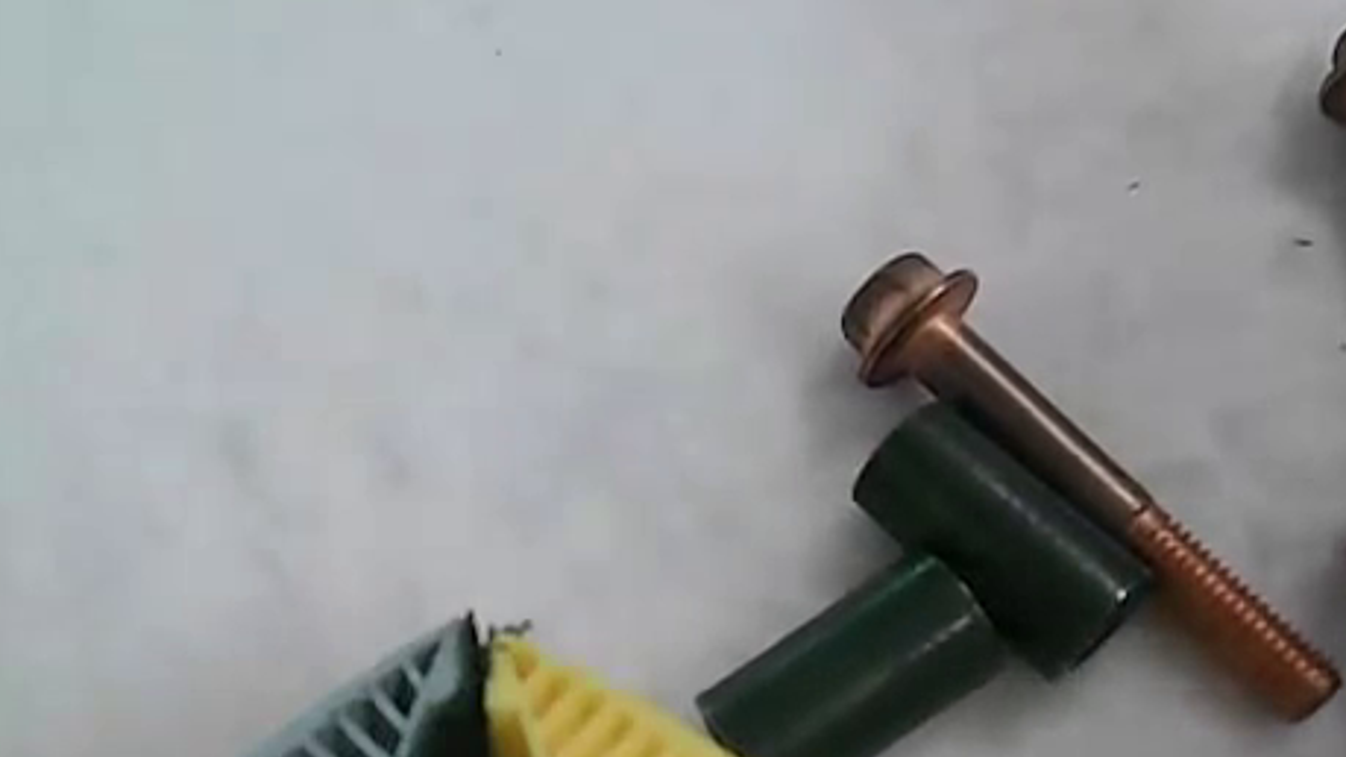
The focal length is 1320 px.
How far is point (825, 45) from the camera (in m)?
0.23
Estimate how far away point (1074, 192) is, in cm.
20.2
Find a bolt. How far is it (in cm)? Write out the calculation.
Pixel: (904, 321)
Endpoints: (866, 286), (1289, 625)
Size in pixels = sqrt((1289 - 866)^2 + (625 - 286)^2) = 542 px
Physical size: about 7.0 cm
Distance = focal length * physical size / size in pixels = 1320 * 7.0 / 542 = 17.0 cm
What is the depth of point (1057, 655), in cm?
16.9
